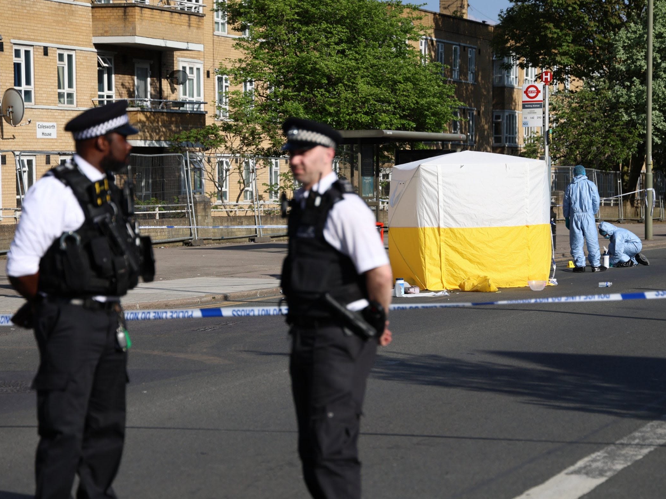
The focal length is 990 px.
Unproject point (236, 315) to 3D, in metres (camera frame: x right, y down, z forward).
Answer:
(-0.74, 0.51, 7.62)

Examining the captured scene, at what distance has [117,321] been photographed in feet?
14.0

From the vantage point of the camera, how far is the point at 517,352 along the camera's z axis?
9.03 meters

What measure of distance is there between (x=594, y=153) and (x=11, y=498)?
1600 inches

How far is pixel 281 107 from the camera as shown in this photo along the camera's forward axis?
32.9m

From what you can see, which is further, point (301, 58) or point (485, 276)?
point (301, 58)

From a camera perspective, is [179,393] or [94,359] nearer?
[94,359]

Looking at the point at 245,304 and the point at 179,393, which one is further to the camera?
the point at 245,304

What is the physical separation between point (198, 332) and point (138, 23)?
24.9m

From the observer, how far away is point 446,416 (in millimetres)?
6567

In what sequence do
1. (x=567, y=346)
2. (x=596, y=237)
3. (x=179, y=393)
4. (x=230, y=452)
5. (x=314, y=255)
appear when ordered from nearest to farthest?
(x=314, y=255) < (x=230, y=452) < (x=179, y=393) < (x=567, y=346) < (x=596, y=237)

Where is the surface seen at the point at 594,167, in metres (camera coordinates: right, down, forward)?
(12.08, -3.81, 45.34)

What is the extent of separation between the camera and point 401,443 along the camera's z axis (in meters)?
5.90

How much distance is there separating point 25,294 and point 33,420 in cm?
284

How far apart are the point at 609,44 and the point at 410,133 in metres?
28.7

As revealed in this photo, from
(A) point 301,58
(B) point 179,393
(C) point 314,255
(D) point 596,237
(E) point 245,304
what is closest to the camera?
(C) point 314,255

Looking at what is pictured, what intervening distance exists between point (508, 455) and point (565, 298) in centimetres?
326

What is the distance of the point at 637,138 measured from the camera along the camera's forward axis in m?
42.3

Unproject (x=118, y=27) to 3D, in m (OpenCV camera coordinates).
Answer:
(-7.25, -7.51, 33.61)

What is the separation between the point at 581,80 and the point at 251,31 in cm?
2136

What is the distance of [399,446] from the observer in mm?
5829

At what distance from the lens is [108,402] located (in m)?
4.28

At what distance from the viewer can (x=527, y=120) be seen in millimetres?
19607
